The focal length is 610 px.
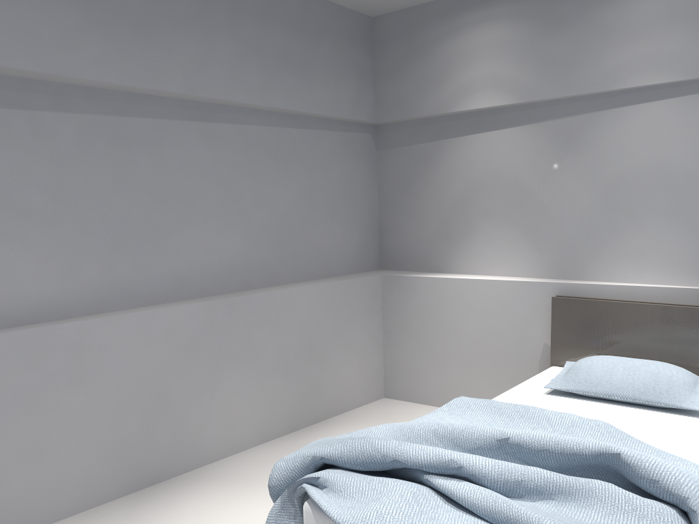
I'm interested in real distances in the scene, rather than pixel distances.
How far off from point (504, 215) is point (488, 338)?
31.8 inches

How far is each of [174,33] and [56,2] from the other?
0.60 m

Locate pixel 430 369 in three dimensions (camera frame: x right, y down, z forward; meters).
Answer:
(0.56, 0.74, 4.17)

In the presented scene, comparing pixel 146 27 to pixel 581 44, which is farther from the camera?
pixel 581 44

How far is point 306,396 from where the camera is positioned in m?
3.84

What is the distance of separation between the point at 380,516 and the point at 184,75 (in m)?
2.40

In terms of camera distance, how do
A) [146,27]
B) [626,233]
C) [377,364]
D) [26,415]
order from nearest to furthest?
[26,415] < [146,27] < [626,233] < [377,364]

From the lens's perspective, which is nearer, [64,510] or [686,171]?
[64,510]

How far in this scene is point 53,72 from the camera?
2625 mm

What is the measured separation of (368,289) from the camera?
4.23m

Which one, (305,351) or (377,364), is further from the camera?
(377,364)

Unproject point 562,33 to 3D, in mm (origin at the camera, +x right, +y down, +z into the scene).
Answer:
(1251, -1343, 3550)

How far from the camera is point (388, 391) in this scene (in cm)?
438

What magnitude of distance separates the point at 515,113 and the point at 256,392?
2.36 m

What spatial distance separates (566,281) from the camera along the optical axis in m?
3.66

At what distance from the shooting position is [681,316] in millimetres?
3132

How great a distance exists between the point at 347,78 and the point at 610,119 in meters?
1.73

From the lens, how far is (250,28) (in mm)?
3485

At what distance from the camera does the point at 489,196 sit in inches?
158

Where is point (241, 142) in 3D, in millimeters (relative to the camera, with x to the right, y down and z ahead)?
(-645, -710, 3609)

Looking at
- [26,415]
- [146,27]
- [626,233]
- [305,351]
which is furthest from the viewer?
[305,351]

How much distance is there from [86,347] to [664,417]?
2.63 metres

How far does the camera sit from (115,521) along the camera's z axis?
274cm
